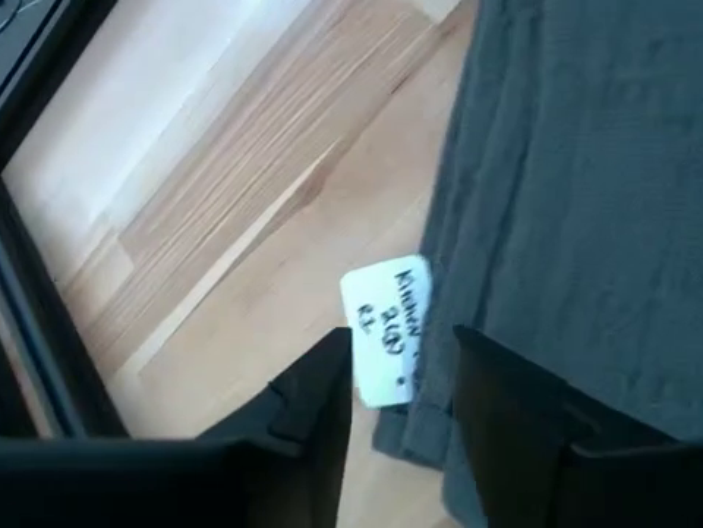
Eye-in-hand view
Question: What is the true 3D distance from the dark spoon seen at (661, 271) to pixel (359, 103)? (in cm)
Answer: Not in frame.

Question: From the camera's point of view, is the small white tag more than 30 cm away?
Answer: No.

